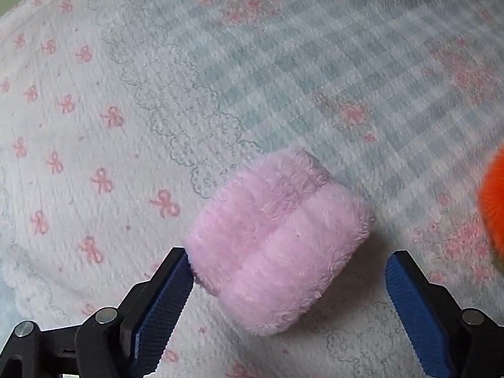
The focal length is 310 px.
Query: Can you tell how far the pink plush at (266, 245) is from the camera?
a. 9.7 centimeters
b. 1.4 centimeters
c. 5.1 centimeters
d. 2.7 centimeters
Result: a
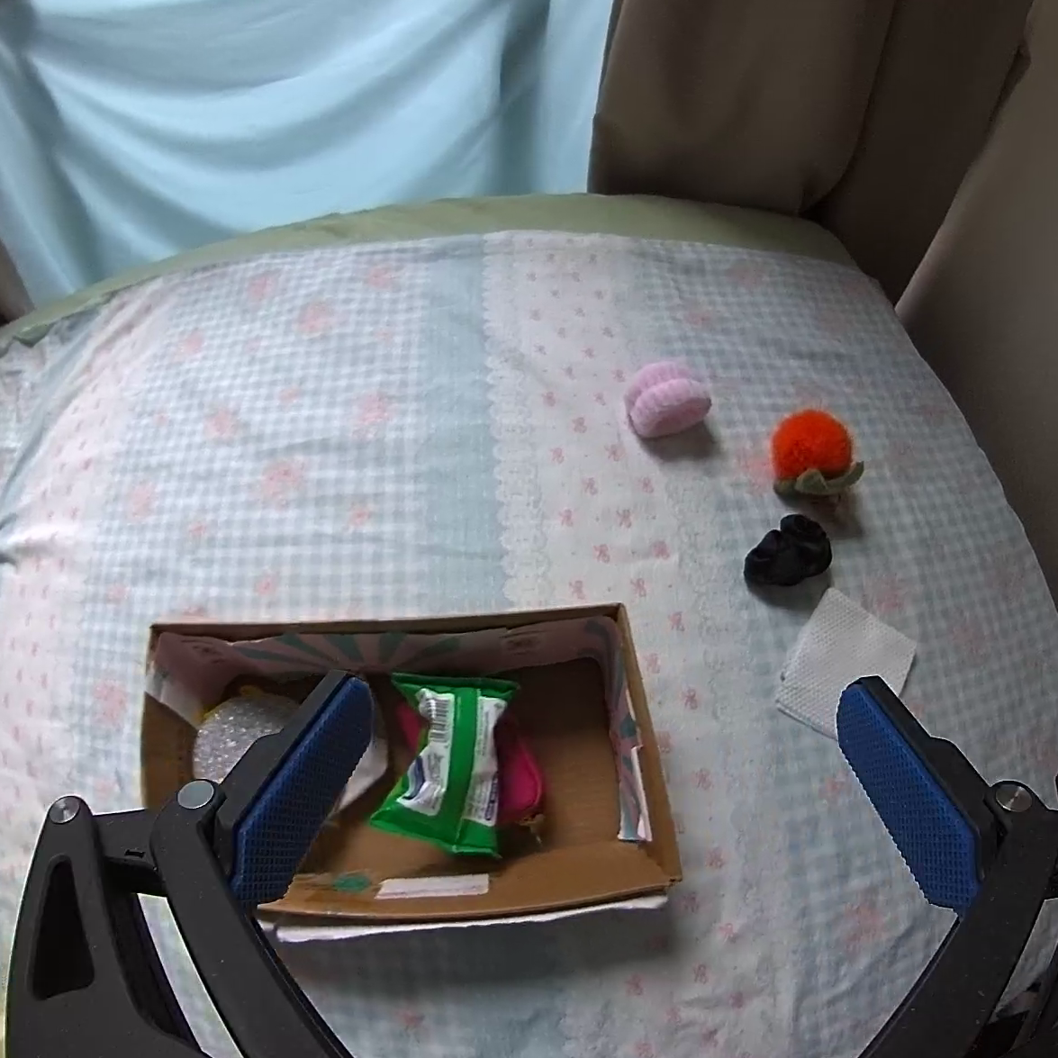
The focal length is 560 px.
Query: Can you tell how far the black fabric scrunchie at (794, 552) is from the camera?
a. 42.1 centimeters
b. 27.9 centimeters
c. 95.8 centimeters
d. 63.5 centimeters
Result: a
